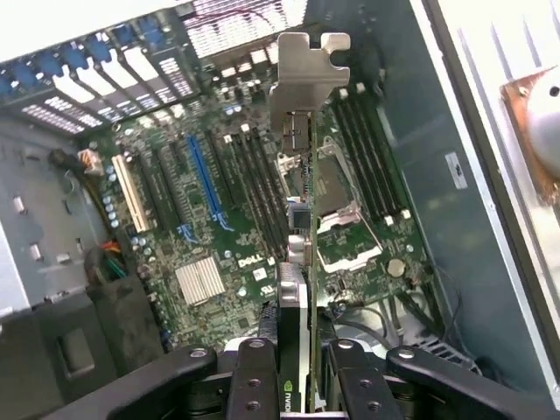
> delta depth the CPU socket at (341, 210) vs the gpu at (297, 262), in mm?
232
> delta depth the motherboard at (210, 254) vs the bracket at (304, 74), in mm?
262
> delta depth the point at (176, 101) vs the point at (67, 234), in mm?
73
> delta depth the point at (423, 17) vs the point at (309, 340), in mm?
114
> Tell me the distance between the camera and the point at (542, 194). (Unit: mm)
416
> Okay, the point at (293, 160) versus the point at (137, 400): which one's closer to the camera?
point at (137, 400)
